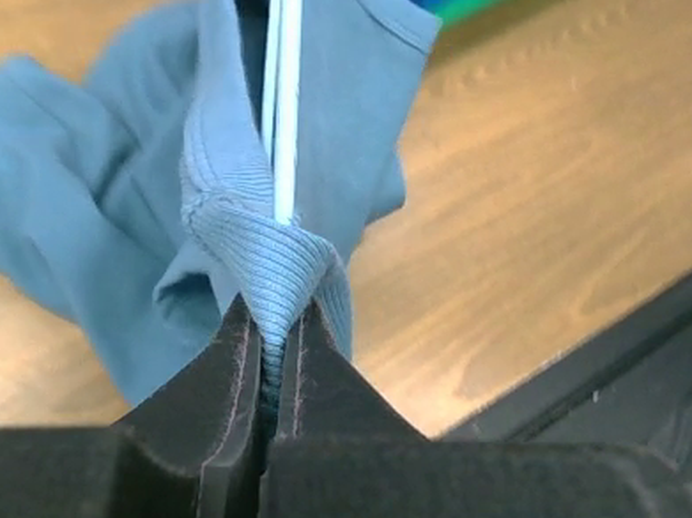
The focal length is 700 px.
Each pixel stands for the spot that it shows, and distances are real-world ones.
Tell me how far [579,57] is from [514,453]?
53.1 centimetres

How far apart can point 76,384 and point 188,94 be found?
0.165m

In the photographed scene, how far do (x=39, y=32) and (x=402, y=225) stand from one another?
0.239 meters

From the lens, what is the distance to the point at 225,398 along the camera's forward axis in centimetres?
9.0

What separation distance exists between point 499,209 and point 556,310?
0.073 meters

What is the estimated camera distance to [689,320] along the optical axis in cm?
48.6

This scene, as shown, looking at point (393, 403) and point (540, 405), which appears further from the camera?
point (540, 405)

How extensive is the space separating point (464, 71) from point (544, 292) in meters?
0.158

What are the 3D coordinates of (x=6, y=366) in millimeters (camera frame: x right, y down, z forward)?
(-165, 53, 331)

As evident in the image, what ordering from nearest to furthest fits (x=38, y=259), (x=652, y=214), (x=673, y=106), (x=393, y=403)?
(x=38, y=259), (x=393, y=403), (x=652, y=214), (x=673, y=106)

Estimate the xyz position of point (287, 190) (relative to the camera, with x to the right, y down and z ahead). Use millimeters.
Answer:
(-11, -13, 128)

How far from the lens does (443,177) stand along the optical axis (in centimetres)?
44.5

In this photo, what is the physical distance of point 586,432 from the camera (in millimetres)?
437

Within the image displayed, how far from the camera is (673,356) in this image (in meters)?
0.474

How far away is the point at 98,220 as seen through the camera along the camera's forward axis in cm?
31.7

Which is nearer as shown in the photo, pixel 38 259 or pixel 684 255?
pixel 38 259

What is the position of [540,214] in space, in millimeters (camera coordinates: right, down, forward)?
(128, -30, 464)

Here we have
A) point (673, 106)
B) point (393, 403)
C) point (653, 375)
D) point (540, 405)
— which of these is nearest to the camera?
point (393, 403)

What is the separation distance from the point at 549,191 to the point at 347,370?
15.70 inches

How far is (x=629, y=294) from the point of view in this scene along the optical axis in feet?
1.551

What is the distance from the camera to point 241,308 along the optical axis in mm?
131

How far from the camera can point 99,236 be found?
31.8 centimetres

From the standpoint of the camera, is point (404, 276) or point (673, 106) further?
point (673, 106)
